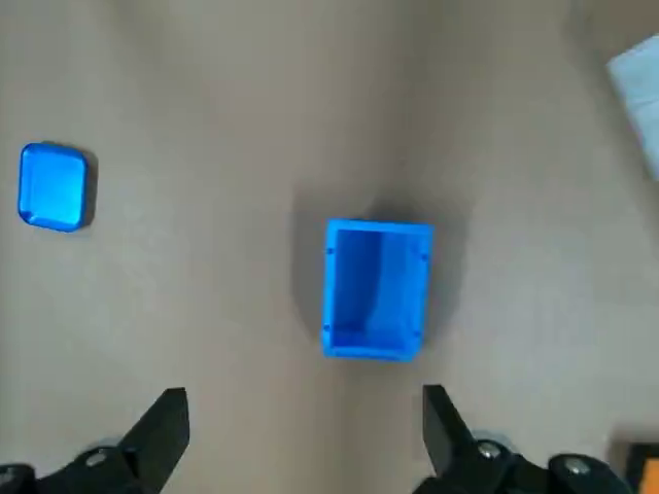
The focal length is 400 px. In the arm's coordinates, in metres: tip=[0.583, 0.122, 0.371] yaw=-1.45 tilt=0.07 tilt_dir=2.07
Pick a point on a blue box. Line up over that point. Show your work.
Blue box: at (376, 261)
Going straight down, the gripper lands at: (344, 251)
Error right in the image ≈ 0.041 m
Error up in the image ≈ -0.014 m
Image right, in the arm's axes = (cos(yaw), sin(yaw)) = (cos(-1.45), sin(-1.45)) = (0.121, -0.993)
Image up, in the arm's axes = (-sin(yaw), cos(yaw)) = (0.993, 0.121)
Move = error right × image right + error up × image up = 0.041 × (0.121, -0.993) + (-0.014) × (0.993, 0.121) = (-0.009, -0.042) m
Goal = tip + move = (0.583, 0.122) + (-0.009, -0.042) = (0.574, 0.080) m
Distance to move = √((-0.009)² + (-0.042)²) = 0.043 m
Lined up already (within 0.02 m)? 0.043 ≥ 0.02, so no
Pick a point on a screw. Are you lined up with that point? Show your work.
Screw: at (578, 467)
Going straight down, the gripper lands at: (344, 251)
Error right in the image ≈ 0.068 m
Error up in the image ≈ 0.015 m (as if seen from straight overhead; perspective puts the point's pixel below the landing spot)
Image right, in the arm's axes = (cos(yaw), sin(yaw)) = (cos(-1.45), sin(-1.45)) = (0.121, -0.993)
Image up, in the arm's axes = (-sin(yaw), cos(yaw)) = (0.993, 0.121)
Move = error right × image right + error up × image up = 0.068 × (0.121, -0.993) + 0.015 × (0.993, 0.121) = (0.023, -0.066) m
Goal = tip + move = (0.583, 0.122) + (0.023, -0.066) = (0.606, 0.056) m
Distance to move = √(0.023² + (-0.066)²) = 0.070 m
Lined up (within 0.02 m)? 0.070 ≥ 0.02, so no
